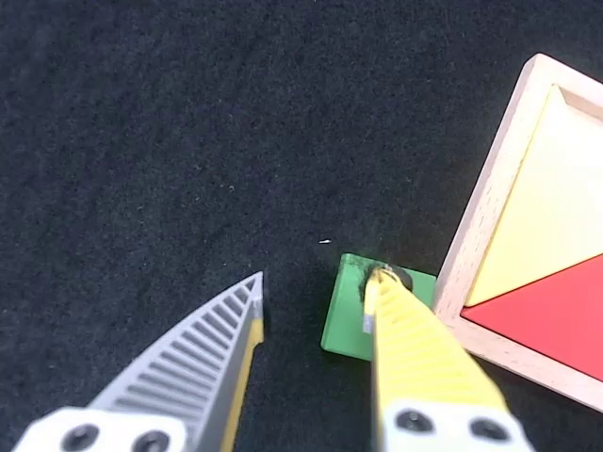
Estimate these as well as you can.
(1) Find the distance between the spot at [147, 105] and the green square at [350, 321]. Answer in centimeters. Answer in JSON.
Solution: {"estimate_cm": 11.0}
(2) From this vantage point, how far off is the green square at [350, 321] (centimeters)? Answer in JSON.
Solution: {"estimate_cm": 15.1}
(3) What's the range from the camera to the spot at [147, 105] (centimeters)? Answer in JSON.
Solution: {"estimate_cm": 16.3}
(4) What's the distance from my viewpoint to the spot at [399, 169] (centimeters)? Answer in JSON.
Solution: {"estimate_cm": 16.9}
(5) Please report the distance between the lens and the spot at [464, 224]. Answer in centimeters. Answer in JSON.
Solution: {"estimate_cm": 16.9}
